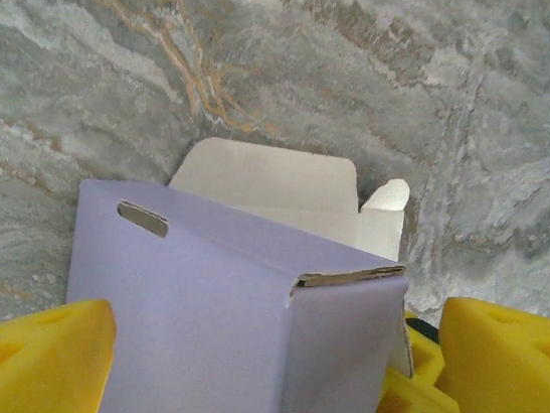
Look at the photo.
Input: Fingertips to the paper box @ [246, 313]: how far?
Output: 0.8 cm.
